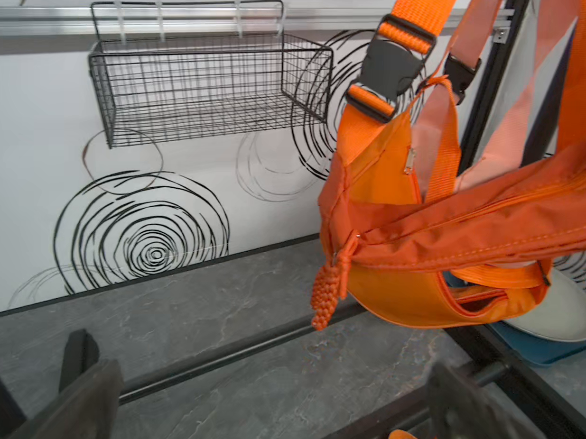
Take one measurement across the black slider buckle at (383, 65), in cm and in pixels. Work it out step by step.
Real size ~ 3.9 cm
Edges: (365, 56), (412, 81)
Apparent size = sqrt((412 - 365)**2 + (81 - 56)**2) = 53 px
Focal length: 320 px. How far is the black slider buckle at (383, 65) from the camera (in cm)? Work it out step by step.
Depth = focal length * real size / apparent size = 320 * 3.9 / 53 = 23.5 cm
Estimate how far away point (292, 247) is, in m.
0.684
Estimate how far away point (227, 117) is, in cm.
56.1
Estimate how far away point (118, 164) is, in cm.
53.9
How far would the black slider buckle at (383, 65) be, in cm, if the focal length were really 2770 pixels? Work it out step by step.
Depth = focal length * real size / apparent size = 2770 * 3.9 / 53 = 203.8 cm
